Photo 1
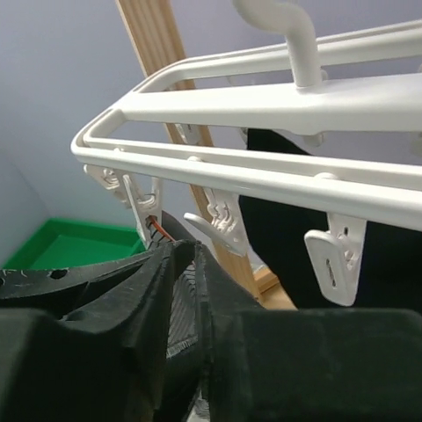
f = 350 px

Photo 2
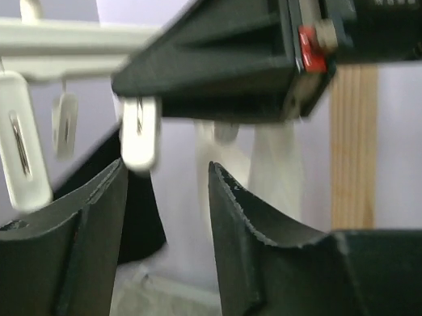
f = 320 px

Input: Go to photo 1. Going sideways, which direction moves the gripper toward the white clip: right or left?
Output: right
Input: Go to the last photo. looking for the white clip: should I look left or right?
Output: left
